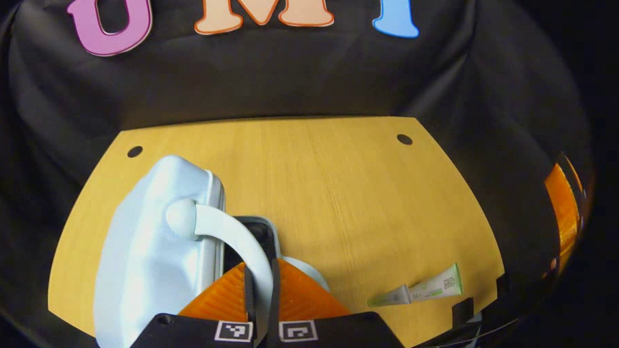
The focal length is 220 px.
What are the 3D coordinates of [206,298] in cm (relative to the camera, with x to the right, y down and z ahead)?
(-4.7, 7.2, 8.4)

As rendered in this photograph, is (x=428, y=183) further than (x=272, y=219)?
Yes

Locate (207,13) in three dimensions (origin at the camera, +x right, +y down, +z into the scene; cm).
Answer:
(-21.3, -43.7, 34.0)

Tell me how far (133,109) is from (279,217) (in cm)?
59.7

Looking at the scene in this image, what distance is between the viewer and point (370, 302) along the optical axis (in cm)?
31.8

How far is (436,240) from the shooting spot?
0.421 meters

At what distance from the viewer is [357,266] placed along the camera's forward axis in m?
0.369

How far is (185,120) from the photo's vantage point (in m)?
0.597

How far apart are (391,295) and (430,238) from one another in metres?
0.214

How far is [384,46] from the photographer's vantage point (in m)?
0.510

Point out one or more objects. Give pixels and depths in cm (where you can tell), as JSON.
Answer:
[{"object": "tube", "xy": [418, 290]}, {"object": "suitcase", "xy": [150, 249]}, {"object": "counter", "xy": [348, 194], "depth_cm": 48.6}]

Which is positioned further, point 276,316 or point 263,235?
point 263,235

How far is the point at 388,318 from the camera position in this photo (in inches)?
11.70

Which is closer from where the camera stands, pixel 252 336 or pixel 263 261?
pixel 252 336

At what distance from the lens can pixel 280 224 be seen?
0.415 meters

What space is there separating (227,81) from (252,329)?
0.617 m

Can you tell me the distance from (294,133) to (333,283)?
457mm

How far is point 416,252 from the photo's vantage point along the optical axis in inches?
15.68
